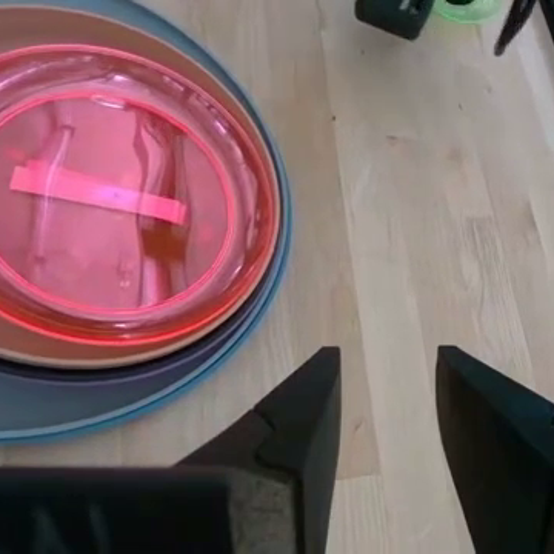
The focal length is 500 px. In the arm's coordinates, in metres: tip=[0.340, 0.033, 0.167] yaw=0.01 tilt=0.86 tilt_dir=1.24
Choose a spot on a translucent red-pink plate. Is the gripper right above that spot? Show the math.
Translucent red-pink plate: at (90, 194)
Spot straight below the gripper: (230, 449)
Offset right in the image ≈ -0.088 m
Offset up in the image ≈ 0.110 m
Image right, in the arm's axes = (cos(yaw), sin(yaw)) = (cos(0.01), sin(0.01)) = (1.000, 0.010)
Image up, in the arm's axes = (-sin(yaw), cos(yaw)) = (-0.010, 1.000)
Move = offset right × image right + offset up × image up = -0.088 × (1.000, 0.010) + 0.110 × (-0.010, 1.000) = (-0.089, 0.109) m
Target = tip + move = (0.340, 0.033) + (-0.089, 0.109) = (0.251, 0.142) m
Distance to move = √((-0.089)² + 0.109²) = 0.141 m
Lined up (within 0.02 m)? 0.141 ≥ 0.02, so no
